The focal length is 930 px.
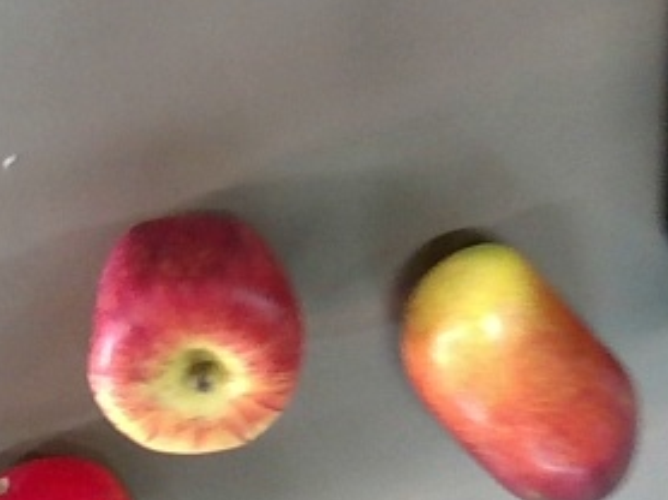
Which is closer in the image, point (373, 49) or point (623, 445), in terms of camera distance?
point (373, 49)

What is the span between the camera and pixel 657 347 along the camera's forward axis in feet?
1.253

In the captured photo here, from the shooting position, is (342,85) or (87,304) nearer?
(342,85)

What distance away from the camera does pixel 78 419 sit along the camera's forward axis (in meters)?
0.342

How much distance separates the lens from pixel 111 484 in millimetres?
335

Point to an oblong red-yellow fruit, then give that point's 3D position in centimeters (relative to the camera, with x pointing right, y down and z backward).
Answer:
[520,373], at (6.0, 4.0, -30.5)

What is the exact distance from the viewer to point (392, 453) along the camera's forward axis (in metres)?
0.381

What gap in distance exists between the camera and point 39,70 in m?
0.276

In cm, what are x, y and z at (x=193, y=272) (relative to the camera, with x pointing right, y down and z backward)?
(-4.0, 0.6, -26.6)

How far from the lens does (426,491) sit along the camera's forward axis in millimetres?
396

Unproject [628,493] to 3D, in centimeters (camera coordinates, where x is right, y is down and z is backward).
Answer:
(13.0, 10.8, -42.2)

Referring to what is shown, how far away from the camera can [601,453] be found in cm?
32.2

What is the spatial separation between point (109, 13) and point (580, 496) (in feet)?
0.746

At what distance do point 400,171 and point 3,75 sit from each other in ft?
0.433

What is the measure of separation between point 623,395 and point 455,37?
0.134m

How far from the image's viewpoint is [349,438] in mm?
373

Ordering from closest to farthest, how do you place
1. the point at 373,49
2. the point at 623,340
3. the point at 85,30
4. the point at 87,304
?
the point at 85,30 < the point at 373,49 < the point at 87,304 < the point at 623,340

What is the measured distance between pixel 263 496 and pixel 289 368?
12.3 cm
